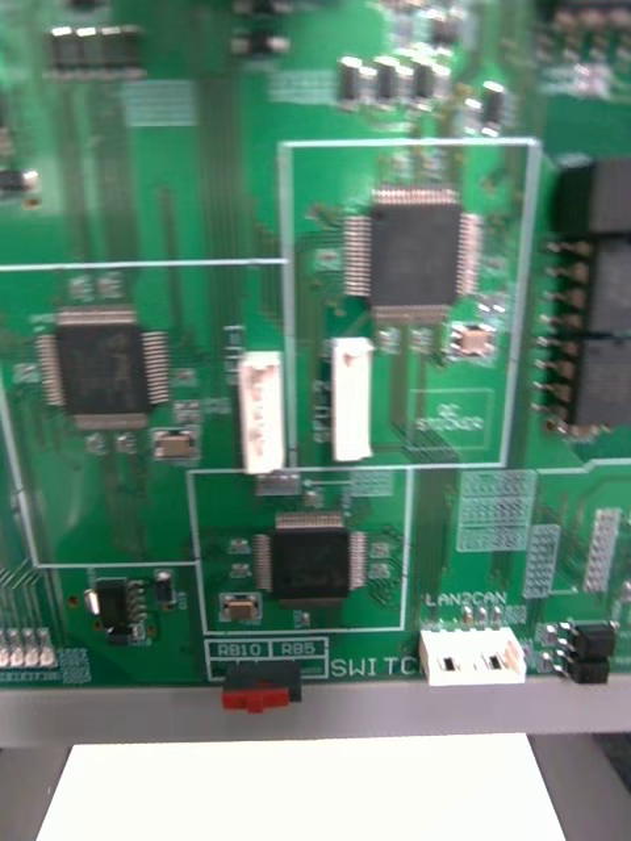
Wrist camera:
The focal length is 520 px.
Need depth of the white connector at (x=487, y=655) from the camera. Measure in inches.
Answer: 2.7 inches
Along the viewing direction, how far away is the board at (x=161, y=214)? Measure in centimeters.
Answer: 5.2 centimeters
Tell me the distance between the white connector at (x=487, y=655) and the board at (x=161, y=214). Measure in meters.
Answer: 0.066 meters
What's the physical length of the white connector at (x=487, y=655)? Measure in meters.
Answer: 0.013 meters
